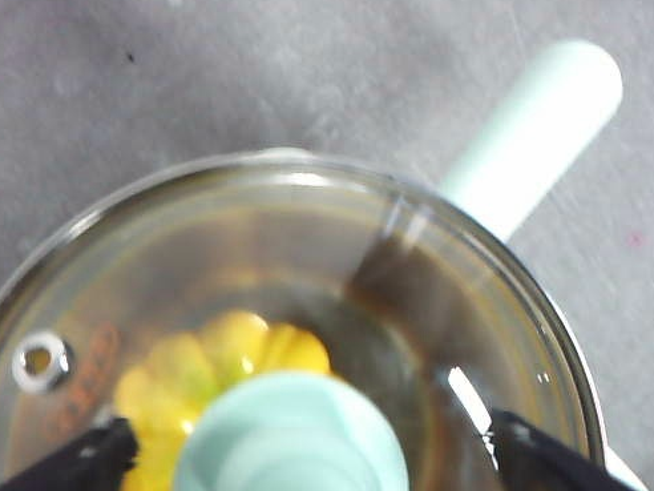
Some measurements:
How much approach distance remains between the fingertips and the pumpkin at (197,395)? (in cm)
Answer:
Still 2.7cm.
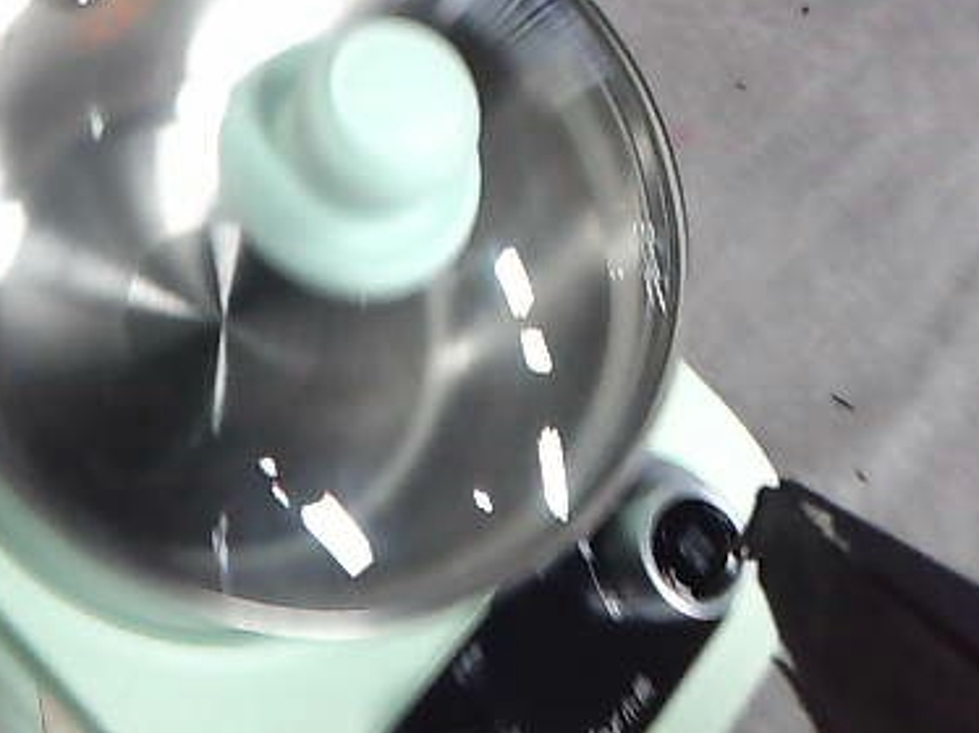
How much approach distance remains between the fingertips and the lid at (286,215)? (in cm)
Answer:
Still 8.4cm.
